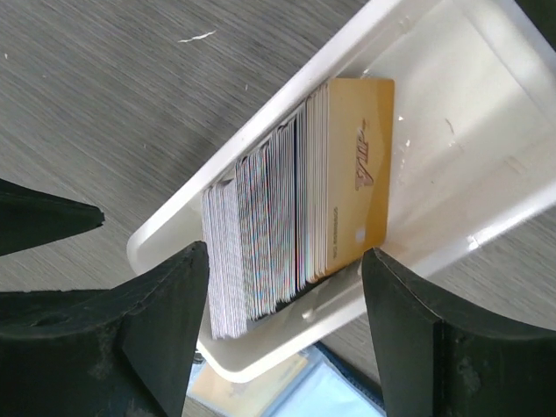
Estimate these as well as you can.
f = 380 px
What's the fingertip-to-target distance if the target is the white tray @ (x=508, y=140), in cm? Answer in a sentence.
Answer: The fingertips are 12.6 centimetres from the white tray.
